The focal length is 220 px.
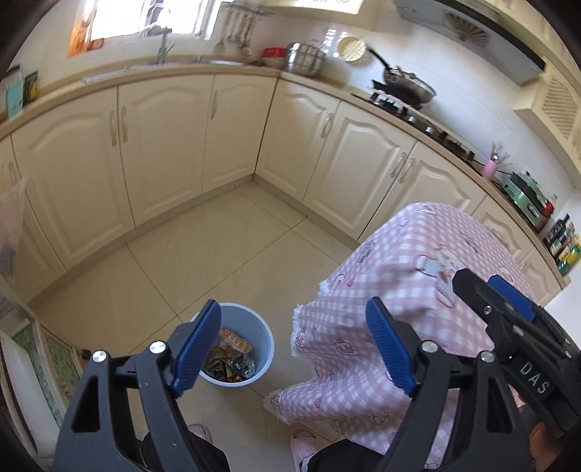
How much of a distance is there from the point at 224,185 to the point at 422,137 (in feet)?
3.757

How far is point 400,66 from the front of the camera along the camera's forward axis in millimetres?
1027

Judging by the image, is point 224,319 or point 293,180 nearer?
point 224,319

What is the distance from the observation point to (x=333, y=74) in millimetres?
1310

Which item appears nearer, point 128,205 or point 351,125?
point 128,205

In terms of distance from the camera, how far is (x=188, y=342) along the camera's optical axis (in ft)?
0.251

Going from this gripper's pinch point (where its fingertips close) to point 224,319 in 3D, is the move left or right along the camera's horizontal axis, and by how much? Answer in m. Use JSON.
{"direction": "left", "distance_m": 0.219}

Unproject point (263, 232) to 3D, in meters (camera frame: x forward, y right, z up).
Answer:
(1.238, -0.164, 0.052)

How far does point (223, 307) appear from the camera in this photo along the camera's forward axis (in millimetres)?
626

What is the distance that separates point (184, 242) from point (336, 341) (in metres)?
0.924

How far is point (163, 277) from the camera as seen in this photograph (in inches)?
34.62

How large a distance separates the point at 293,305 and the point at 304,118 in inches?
38.02

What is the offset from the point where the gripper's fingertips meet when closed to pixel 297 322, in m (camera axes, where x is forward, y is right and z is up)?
(0.417, 0.012, -0.171)

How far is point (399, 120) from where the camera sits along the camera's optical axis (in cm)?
81.3

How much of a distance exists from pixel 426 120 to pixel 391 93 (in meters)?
0.229

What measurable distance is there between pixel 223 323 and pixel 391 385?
0.584 meters

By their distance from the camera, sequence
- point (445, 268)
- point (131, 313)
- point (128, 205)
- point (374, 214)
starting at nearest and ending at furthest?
point (445, 268), point (131, 313), point (128, 205), point (374, 214)

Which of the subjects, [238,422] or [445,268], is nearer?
[445,268]

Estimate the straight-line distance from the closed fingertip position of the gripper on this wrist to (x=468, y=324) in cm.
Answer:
24.6

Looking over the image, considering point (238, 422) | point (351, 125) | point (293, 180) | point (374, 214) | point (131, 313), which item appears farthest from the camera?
point (293, 180)

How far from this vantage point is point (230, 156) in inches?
47.12

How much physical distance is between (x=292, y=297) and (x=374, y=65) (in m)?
1.599

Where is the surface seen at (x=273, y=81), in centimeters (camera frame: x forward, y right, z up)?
(102.6, -10.9, 90.8)

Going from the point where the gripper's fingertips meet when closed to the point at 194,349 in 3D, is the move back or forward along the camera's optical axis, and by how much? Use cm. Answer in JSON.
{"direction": "back", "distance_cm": 5.2}

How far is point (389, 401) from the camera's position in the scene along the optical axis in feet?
0.744

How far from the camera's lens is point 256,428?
57.8cm

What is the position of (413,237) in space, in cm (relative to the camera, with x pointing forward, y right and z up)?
(30.8, 18.6, 0.8)
